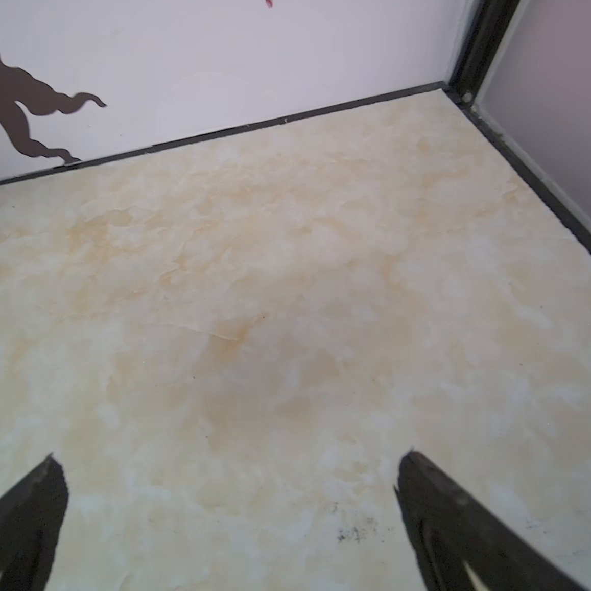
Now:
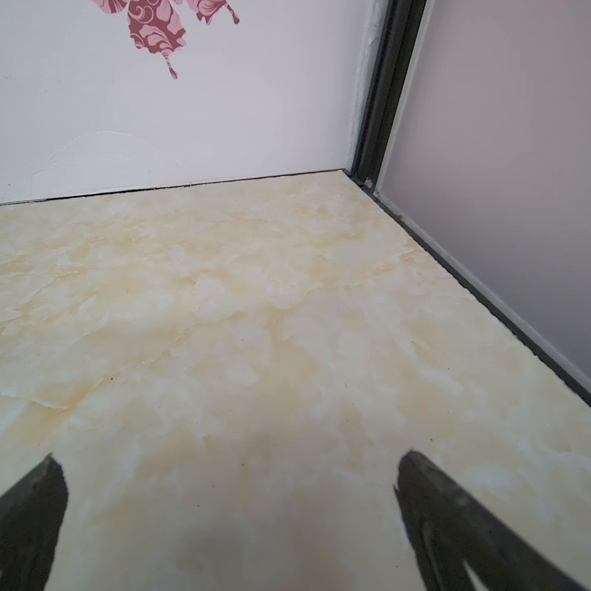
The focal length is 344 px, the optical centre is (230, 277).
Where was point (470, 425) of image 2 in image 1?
[555, 353]
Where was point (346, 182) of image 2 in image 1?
[445, 104]
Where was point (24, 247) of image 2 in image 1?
[158, 203]
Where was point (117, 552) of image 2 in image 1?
[298, 430]
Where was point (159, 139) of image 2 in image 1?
[252, 74]
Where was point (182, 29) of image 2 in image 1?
out of view
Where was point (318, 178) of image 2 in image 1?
[416, 102]
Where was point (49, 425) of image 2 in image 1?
[230, 351]
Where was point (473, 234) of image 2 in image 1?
[584, 164]
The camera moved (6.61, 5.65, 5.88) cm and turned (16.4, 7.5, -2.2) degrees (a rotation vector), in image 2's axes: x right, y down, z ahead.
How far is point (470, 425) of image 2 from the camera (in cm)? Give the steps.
Match in image 1: (555, 353)
Lens distortion: small, but non-square pixels can throw off triangulation
Depth by eye ≈ 20.3 cm
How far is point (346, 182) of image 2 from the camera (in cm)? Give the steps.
Match in image 1: (445, 104)
Lens distortion: small, but non-square pixels can throw off triangulation
Depth by eye ≈ 43.7 cm
